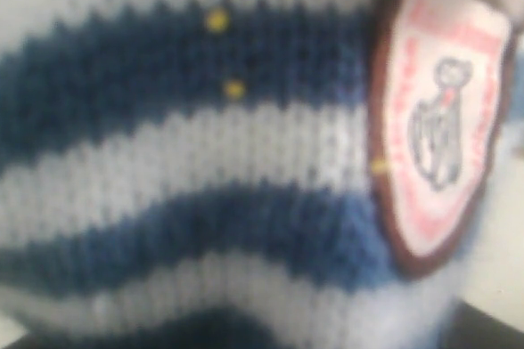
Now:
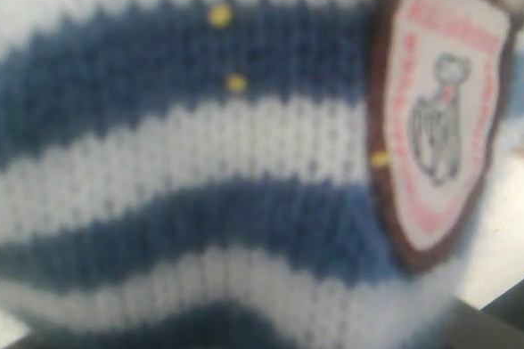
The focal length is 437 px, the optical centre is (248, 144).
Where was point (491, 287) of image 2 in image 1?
out of view
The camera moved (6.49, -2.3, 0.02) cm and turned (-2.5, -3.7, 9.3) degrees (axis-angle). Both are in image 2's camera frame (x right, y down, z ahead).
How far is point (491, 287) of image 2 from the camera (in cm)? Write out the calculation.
Match in image 1: out of view, so can't triangulate
Depth by eye ≈ 27.9 cm
